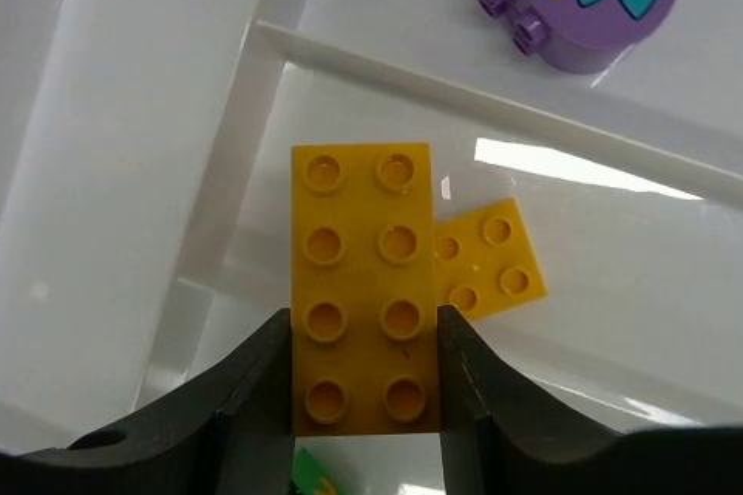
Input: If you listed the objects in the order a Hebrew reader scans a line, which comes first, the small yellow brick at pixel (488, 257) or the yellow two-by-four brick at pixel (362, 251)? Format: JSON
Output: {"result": "the small yellow brick"}
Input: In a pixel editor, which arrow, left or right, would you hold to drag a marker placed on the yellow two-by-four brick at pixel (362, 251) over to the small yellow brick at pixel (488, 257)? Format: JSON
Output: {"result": "right"}
